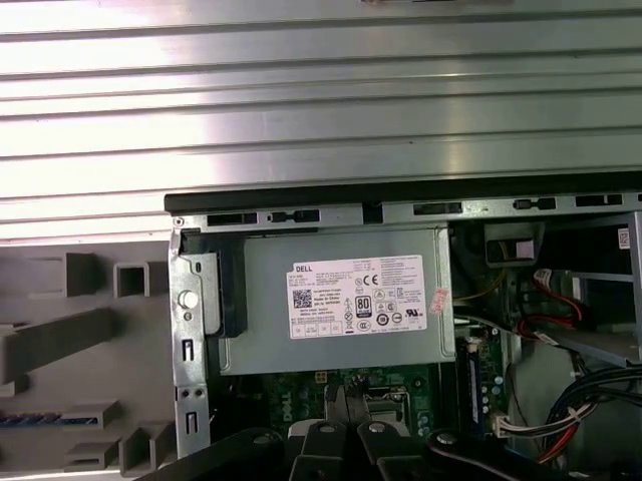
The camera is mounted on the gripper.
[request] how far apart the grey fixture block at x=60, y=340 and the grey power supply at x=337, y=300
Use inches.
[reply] 8.7 inches
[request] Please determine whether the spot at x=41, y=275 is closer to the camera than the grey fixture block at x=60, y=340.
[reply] no
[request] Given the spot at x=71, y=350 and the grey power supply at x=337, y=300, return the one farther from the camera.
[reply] the spot at x=71, y=350
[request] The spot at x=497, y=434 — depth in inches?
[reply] 13.4 inches
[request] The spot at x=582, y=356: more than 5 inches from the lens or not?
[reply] yes
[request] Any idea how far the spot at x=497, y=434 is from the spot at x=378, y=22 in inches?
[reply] 15.7 inches
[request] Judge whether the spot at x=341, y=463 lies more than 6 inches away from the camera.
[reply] no
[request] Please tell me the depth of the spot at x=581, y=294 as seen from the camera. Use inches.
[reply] 12.1 inches
